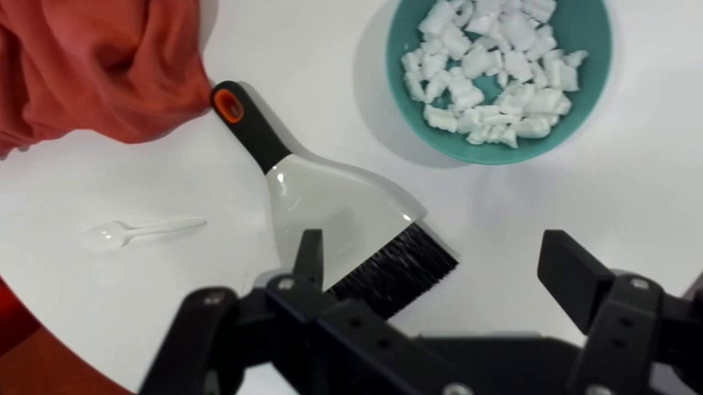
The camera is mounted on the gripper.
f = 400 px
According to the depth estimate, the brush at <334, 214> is 39.6 centimeters from the camera.
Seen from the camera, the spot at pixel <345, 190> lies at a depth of 39.6 centimeters.
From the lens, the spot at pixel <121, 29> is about 38.4 centimeters away.
